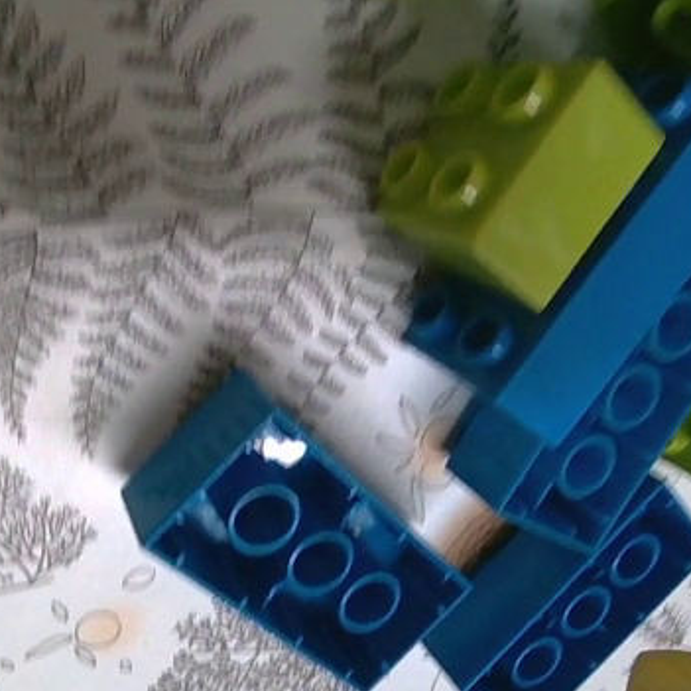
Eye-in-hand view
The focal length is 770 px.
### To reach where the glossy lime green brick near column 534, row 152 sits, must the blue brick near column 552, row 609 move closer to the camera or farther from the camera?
Closer.

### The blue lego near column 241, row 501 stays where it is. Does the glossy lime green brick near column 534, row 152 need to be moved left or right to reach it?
Left.

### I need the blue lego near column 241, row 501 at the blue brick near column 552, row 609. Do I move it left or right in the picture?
Right.

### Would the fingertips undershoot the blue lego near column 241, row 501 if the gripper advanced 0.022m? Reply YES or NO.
YES.

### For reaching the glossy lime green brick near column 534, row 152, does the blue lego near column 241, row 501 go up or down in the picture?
Up.

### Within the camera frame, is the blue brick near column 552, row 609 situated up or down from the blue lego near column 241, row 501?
Down.

